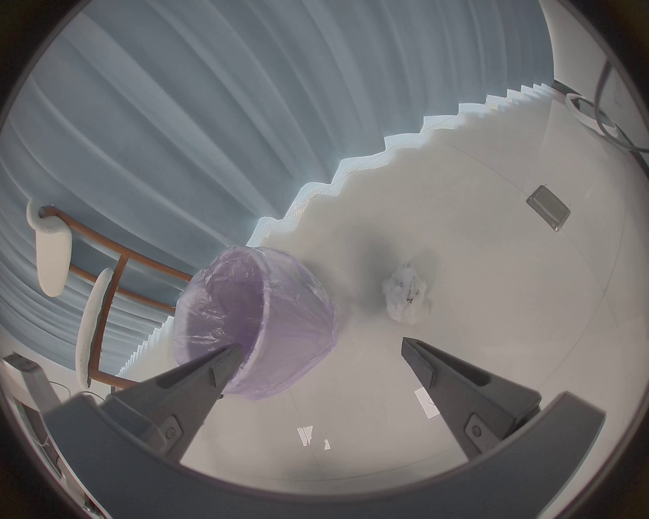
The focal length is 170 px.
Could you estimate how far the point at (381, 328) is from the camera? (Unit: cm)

34.6 cm from the camera.

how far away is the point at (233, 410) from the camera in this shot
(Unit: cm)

40.3 cm or so.

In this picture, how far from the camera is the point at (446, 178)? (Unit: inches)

I'd say 16.4 in.

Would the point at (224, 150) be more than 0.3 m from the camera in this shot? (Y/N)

Y

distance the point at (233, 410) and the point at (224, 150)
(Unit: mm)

758 mm

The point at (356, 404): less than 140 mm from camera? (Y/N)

N

